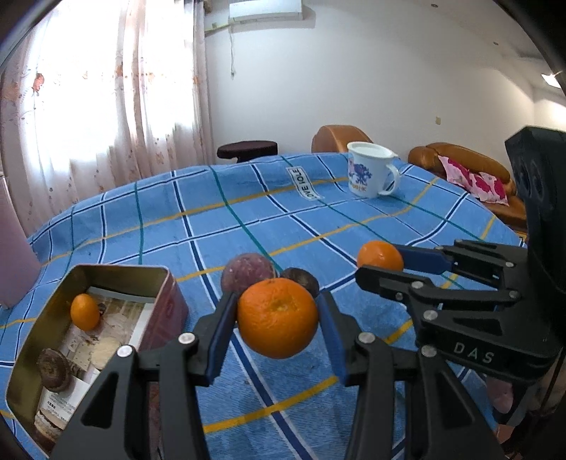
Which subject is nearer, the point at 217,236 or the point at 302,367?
the point at 302,367

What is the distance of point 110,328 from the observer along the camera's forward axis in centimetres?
15.5

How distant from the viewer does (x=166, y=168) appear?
148.4 cm

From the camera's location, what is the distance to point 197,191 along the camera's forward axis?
0.355 m

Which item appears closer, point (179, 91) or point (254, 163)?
point (254, 163)

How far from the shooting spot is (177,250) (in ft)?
0.859

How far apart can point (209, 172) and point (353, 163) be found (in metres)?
0.273

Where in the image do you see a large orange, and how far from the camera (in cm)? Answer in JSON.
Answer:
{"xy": [277, 316], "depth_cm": 10.0}

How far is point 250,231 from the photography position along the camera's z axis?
29.6cm

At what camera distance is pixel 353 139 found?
1.224 metres

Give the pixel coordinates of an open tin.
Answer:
[84,328]

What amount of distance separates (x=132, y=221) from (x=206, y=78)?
7.559ft

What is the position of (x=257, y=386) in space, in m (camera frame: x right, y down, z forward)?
(-0.014, 0.102, 0.128)

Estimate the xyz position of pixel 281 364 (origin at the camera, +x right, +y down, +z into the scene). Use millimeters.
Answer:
(4, 91, 142)

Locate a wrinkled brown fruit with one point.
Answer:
(55, 369)

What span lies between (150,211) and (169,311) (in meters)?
0.246

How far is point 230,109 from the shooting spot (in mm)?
2091

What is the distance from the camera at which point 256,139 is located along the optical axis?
2.283 m

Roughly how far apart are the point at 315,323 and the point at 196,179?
0.341 m

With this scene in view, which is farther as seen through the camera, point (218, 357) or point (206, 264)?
point (206, 264)
